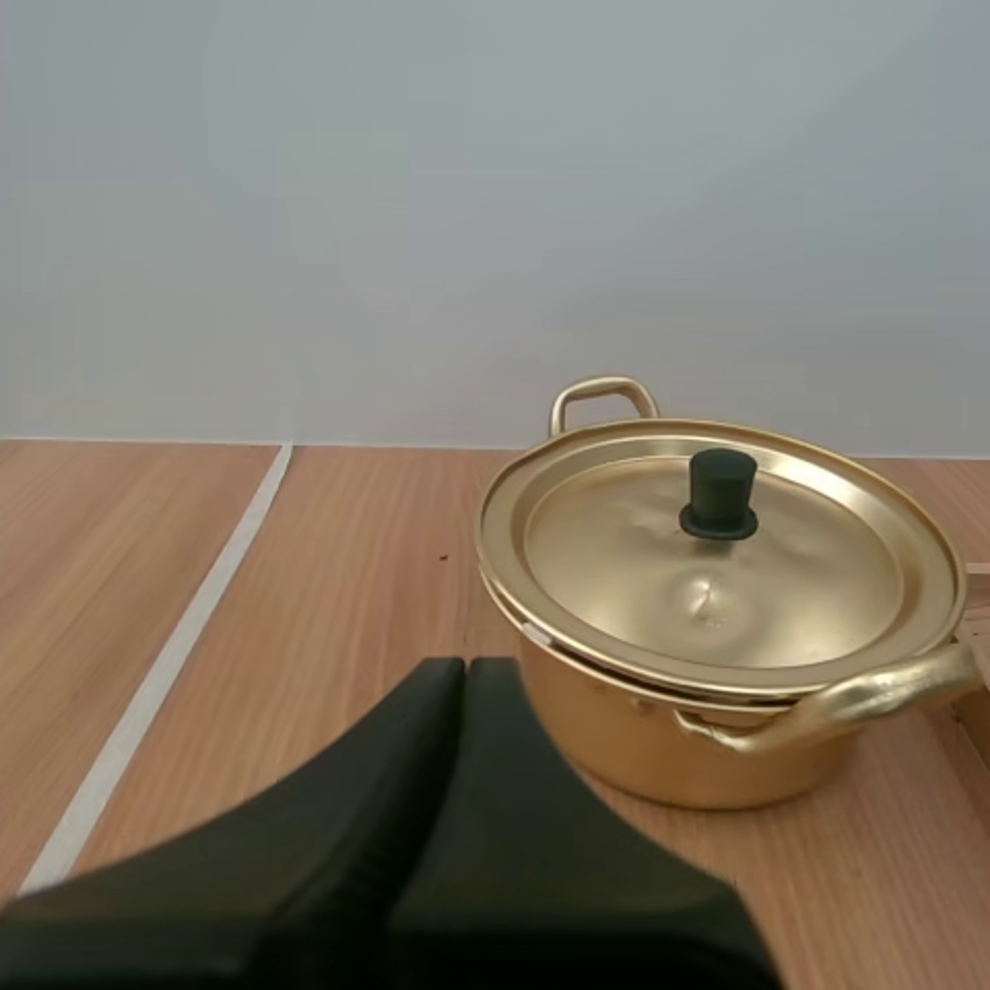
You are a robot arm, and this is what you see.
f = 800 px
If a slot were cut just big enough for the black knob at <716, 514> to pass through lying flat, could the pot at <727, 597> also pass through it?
no

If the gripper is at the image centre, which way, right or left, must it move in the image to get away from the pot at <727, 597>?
left

